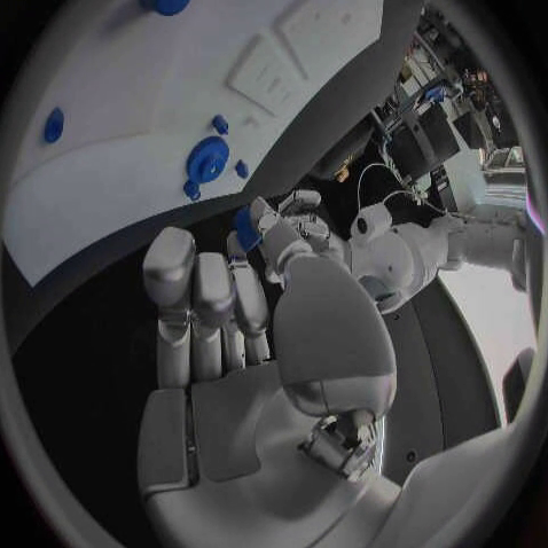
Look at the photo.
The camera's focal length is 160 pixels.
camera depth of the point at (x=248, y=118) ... 16.4 cm
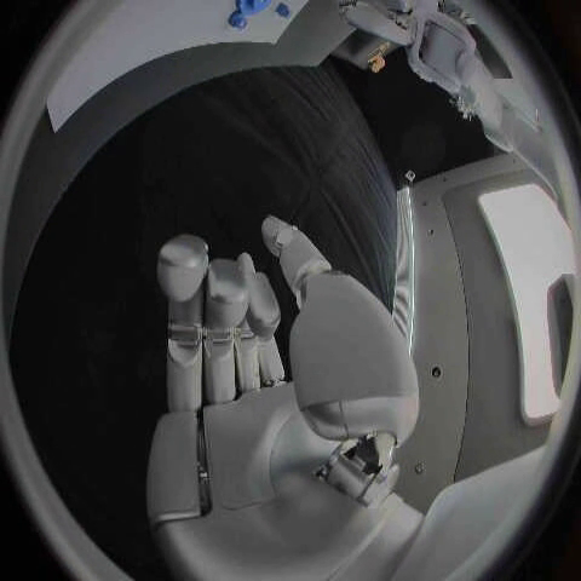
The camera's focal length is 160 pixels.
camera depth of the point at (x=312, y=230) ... 90.8 cm
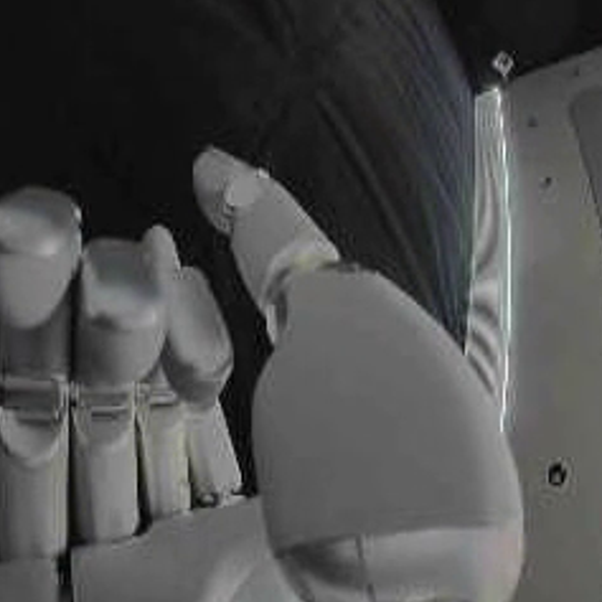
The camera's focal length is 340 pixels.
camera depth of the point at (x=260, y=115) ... 82.9 cm
